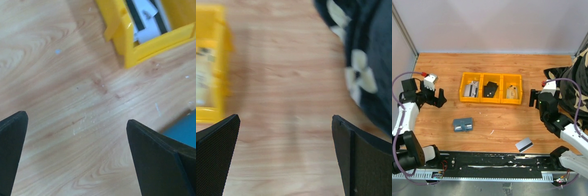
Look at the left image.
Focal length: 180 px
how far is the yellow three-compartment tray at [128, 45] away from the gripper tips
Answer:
12.1 cm
